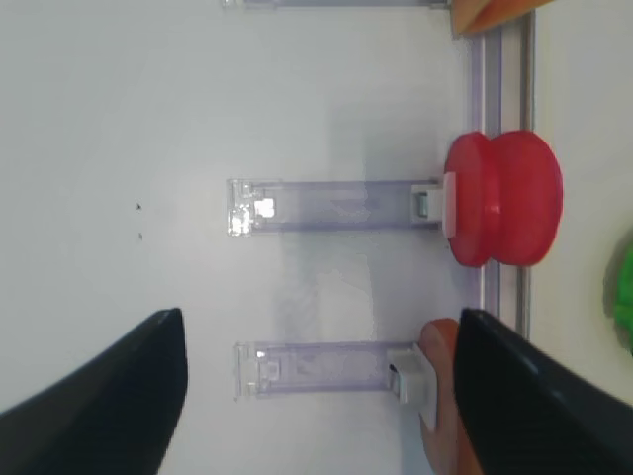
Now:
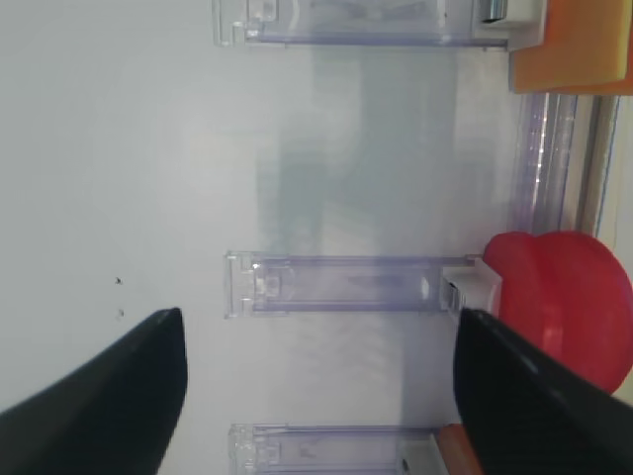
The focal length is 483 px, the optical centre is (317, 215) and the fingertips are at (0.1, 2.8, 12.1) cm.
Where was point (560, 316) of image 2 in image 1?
[503, 195]
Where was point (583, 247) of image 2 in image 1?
[522, 142]
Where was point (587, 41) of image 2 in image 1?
out of view
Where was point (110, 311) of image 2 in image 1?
[131, 234]
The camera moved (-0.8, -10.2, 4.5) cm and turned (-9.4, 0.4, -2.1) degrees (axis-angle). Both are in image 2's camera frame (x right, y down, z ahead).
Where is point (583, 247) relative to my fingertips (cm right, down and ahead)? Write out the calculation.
Same point in image 1: (522, 142)
Lens distortion: small
Without the rotation = (522, 142) rotated by (9.4, -0.4, 2.1) degrees = (530, 66)
Shift in y = 66 - 247 = -181 px
Pixels from centre = 66 - 215 = -149 px
Depth = (focal length * move down - pixels from centre * move ahead) / shift = (483 * (-10.2) - (-149) * 4.5) / (-181) = (-4926.6 - (-670.5)) / (-181) = -4256.1 / (-181) = 23.5 cm
Right of the camera = (x - centre x) * depth / focal length = (583 - 317) * 23.5 / 483 = 12.9 cm
Down from the camera = (y - centre y) * depth / focal length = (247 - 215) * 23.5 / 483 = 1.6 cm
Offset = (right, down, depth) - fingertips = (12.9, 1.6, 23.5) - (0.1, 2.8, 12.1) = (12.8, -1.2, 11.4) cm
Between the fingers? no
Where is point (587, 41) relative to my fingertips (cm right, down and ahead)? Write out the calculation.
Same point in image 1: out of view, so can't triangulate
Depth by eye ~ 18.7 cm
Right of the camera ~ 10.3 cm
Down from the camera ~ -6.7 cm
Offset = (right, down, depth) - fingertips = (10.3, -6.7, 18.7) - (0.1, 2.8, 12.1) = (10.2, -9.5, 6.6) cm
Between the fingers? no
